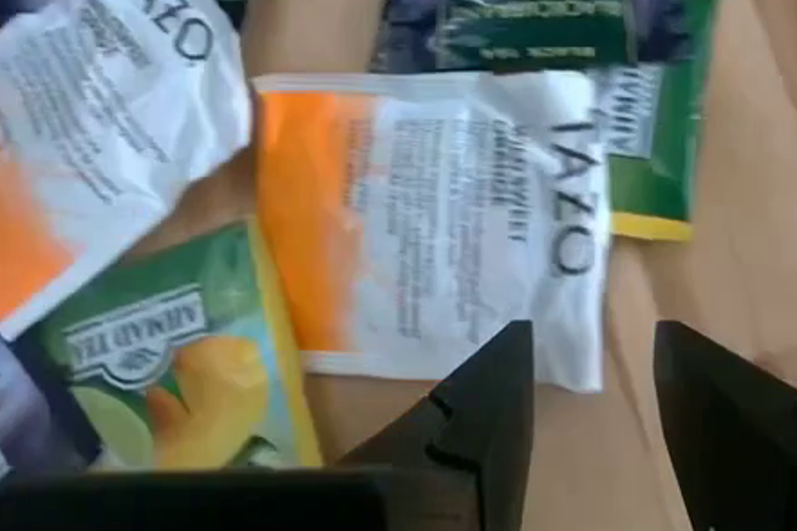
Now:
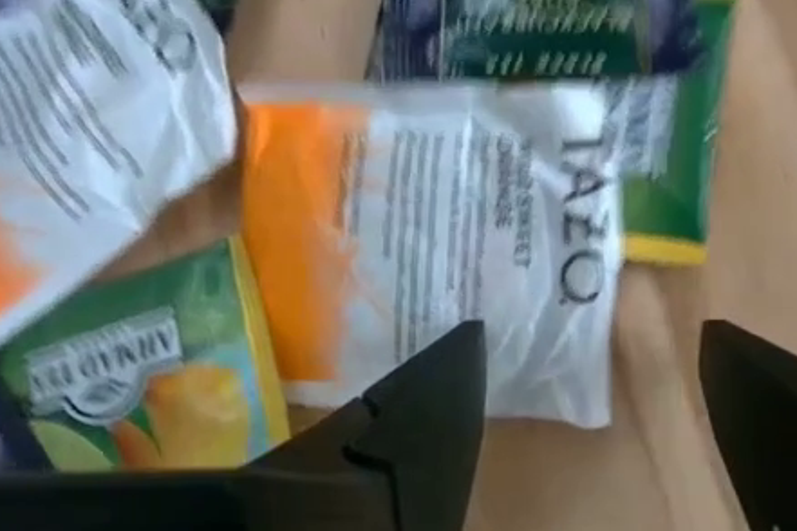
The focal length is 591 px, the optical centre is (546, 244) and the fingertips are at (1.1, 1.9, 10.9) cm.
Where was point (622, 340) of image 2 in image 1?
[611, 308]
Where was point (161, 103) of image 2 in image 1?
[182, 95]
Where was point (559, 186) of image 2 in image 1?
[551, 167]
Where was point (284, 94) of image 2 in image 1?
[295, 85]
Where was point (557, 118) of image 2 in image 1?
[548, 104]
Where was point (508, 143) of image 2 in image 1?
[502, 128]
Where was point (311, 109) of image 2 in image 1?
[320, 98]
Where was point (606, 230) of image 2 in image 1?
[595, 207]
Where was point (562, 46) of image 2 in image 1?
[555, 32]
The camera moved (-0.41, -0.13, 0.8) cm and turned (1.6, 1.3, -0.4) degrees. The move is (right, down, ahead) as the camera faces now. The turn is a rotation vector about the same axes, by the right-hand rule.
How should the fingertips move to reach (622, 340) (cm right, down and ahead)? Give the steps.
Match in image 1: (611, 308)
Lens distortion: small
With the camera's turn undone = (611, 308) rotated by (-1.6, -1.3, 0.4) degrees = (597, 325)
Parallax in x = 597 - 622 = -25 px
Pixels from centre = 597 - 546 = 51 px
Depth = (focal length * move right - pixels from centre * move ahead) / parallax = (591 * (-0.41) - 51 * 0.8) / (-25) = (-242.31 - 40.8) / (-25) = -283.11 / (-25) = 11.3 cm
Right of the camera = (x - centre x) * depth / focal length = (622 - 546) * 11.3 / 591 = 1.5 cm
Down from the camera = (y - centre y) * depth / focal length = (340 - 244) * 11.3 / 591 = 1.8 cm
From the fingertips = (right, down, depth) - fingertips = (1.5, 1.8, 11.3) - (1.1, 1.9, 10.9) = (0.4, -0.1, 0.4) cm
Between the fingers? yes
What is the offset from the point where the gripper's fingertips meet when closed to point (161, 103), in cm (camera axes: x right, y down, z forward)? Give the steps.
Match in image 1: (182, 95)
Lens distortion: small
With the camera's turn undone = (182, 95) rotated by (-1.6, -1.3, 0.4) degrees = (167, 108)
Parallax in x = 167 - 161 = 6 px, too small to triangulate
Depth by eye: about 11.0 cm
Right of the camera = (x - centre x) * depth / focal length = (161 - 546) * 11.0 / 591 = -7.2 cm
Down from the camera = (y - centre y) * depth / focal length = (103 - 244) * 11.0 / 591 = -2.6 cm
From the fingertips = (right, down, depth) - fingertips = (-7.2, -2.6, 11.0) - (1.1, 1.9, 10.9) = (-8.3, -4.5, 0.1) cm
Between the fingers? no
